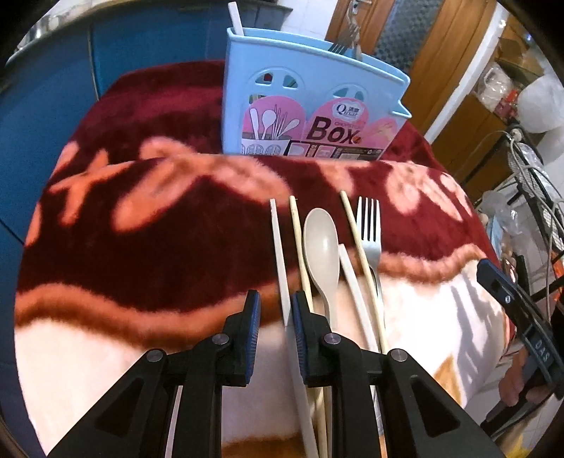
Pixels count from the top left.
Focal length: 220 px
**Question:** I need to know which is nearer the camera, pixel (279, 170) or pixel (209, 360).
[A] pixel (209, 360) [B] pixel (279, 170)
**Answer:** [A]

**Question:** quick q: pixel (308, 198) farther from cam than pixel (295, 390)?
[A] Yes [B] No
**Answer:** [A]

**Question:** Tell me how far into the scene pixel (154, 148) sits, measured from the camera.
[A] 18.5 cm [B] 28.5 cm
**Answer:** [A]

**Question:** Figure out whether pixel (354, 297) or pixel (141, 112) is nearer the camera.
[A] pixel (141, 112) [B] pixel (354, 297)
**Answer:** [B]

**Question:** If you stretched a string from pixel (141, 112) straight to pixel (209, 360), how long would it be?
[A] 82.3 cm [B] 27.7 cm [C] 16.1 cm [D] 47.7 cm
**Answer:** [B]

